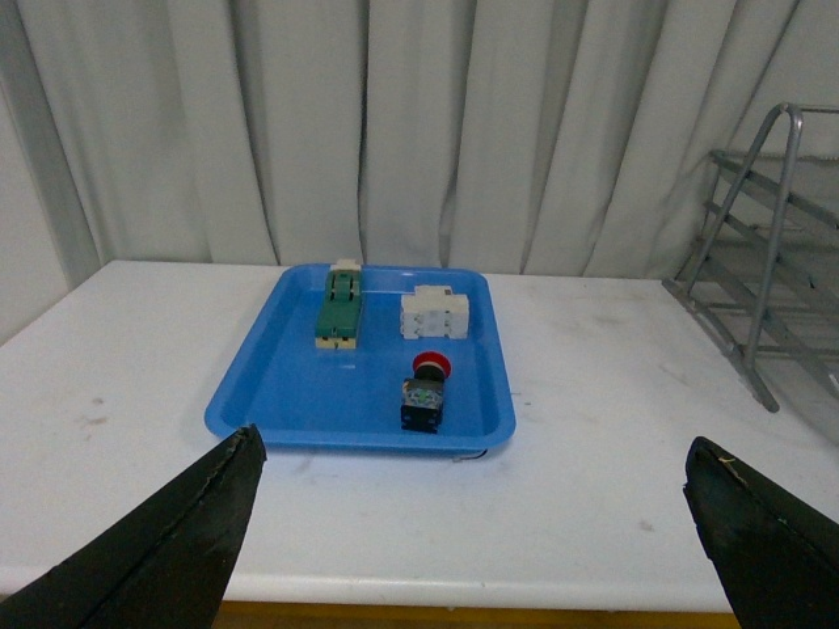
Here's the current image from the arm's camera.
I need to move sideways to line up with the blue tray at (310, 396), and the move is five inches to the left.
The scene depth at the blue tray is twenty inches.
